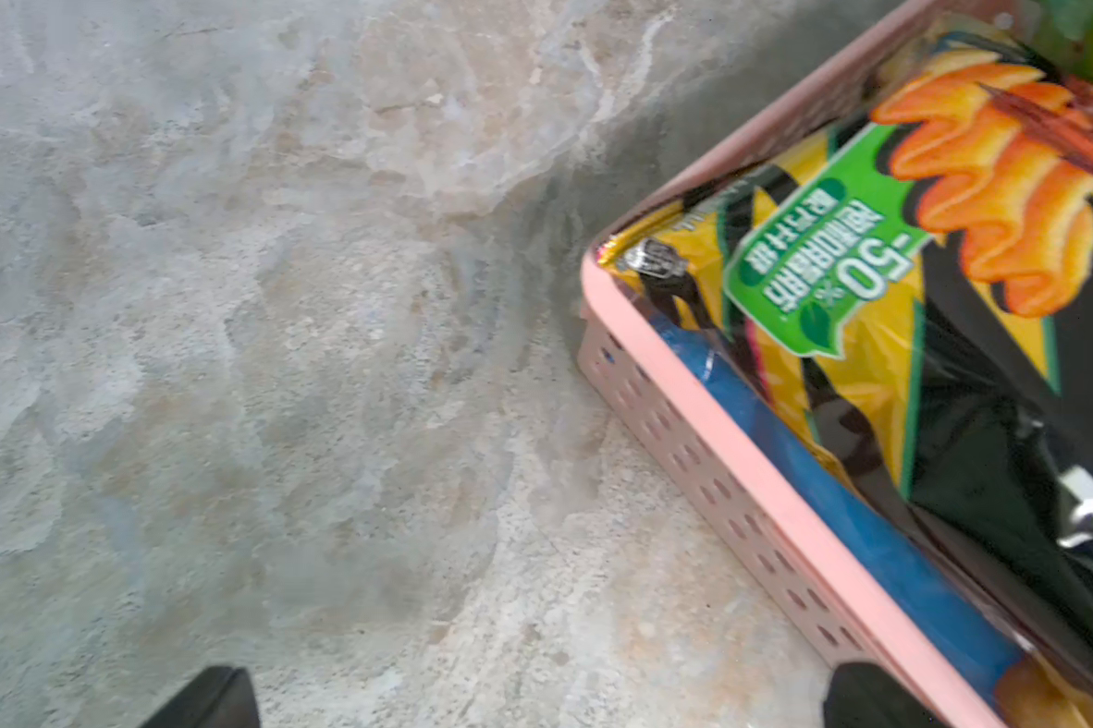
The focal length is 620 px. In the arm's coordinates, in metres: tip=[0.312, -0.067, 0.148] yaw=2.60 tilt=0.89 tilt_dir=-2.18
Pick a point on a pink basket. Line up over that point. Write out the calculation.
Pink basket: at (794, 546)
Going straight down, the gripper lands at: (506, 661)
Gap right in the picture ~ 0.076 m
Gap up in the picture ~ 0.029 m
Picture right, in the arm's axes = (cos(yaw), sin(yaw)) = (cos(2.60), sin(2.60)) = (-0.857, 0.516)
Picture up, in the arm's axes = (-sin(yaw), cos(yaw)) = (-0.516, -0.857)
Move = gap right * picture right + gap up * picture up = 0.076 * (-0.857, 0.516) + 0.029 * (-0.516, -0.857) = (-0.080, 0.014) m
Goal = tip + move = (0.312, -0.067) + (-0.080, 0.014) = (0.232, -0.053) m
Length of the move = sqrt((-0.080)**2 + 0.014**2) = 0.081 m
Already lined up (within 0.02 m)? 0.081 >= 0.02, so no
